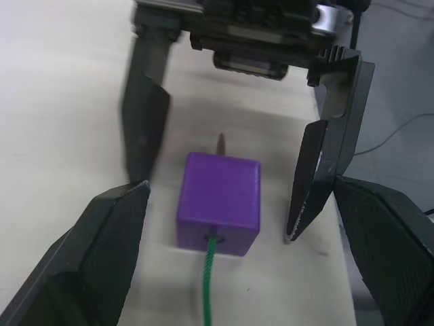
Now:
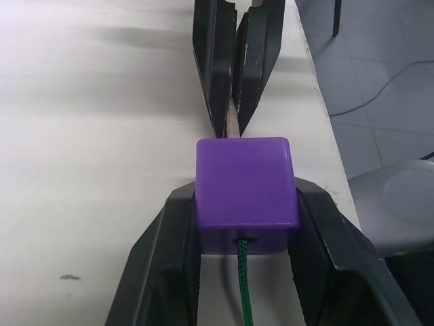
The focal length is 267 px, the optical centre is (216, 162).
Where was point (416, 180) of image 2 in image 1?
hidden
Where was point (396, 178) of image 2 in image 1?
hidden
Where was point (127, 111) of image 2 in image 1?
hidden
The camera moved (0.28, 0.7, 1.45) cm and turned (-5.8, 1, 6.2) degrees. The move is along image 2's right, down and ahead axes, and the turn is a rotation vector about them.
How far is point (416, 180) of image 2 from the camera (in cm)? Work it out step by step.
Same point in image 1: hidden, so can't triangulate
Depth by eye: about 25.5 cm
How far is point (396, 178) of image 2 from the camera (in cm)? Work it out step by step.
Same point in image 1: hidden, so can't triangulate
Depth by eye: about 26.8 cm
